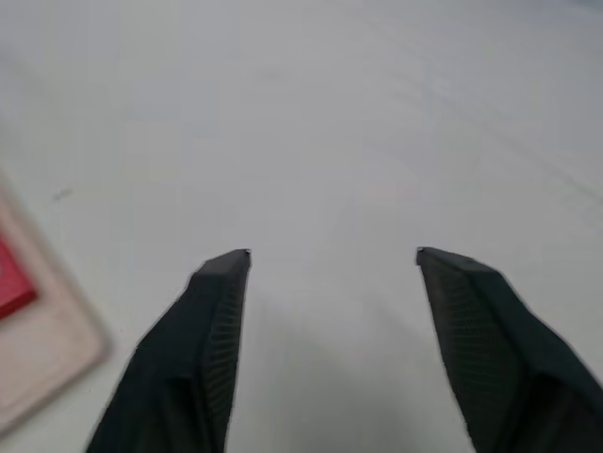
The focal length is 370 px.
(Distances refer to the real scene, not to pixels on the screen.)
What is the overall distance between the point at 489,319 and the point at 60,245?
18.8cm

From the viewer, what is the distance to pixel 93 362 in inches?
5.88

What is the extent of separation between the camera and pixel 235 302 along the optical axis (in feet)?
0.253

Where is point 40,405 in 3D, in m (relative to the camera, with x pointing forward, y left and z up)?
(0.138, 0.096, -0.067)

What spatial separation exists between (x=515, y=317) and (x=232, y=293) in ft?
0.172

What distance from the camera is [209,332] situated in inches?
2.52

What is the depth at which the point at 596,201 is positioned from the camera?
0.240 meters

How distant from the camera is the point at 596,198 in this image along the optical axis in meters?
0.241

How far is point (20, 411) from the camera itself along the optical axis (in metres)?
0.136

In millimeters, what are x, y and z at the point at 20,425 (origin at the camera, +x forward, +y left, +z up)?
(134, 101, -72)

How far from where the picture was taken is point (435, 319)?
0.301 feet

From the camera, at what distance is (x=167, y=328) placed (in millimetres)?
64

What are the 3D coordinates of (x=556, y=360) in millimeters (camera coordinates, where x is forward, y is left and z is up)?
(61, -43, -22)

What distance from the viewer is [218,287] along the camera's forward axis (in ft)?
0.235
